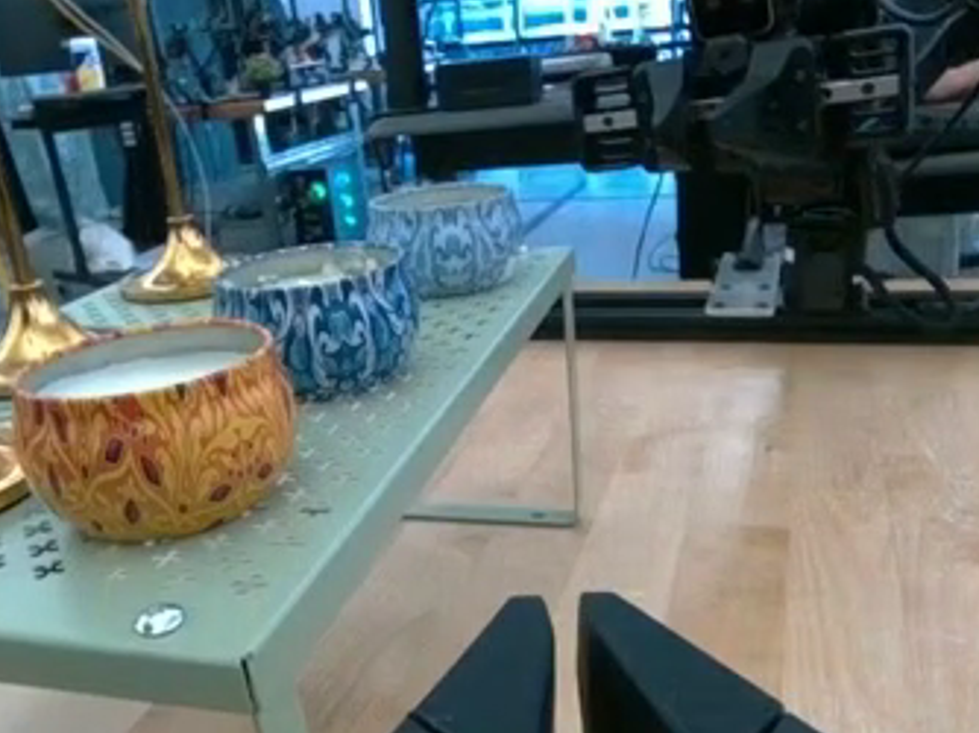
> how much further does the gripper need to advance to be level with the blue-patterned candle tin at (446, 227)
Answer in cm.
About 26.8 centimeters, forward only.
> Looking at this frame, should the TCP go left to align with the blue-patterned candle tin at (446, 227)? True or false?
True
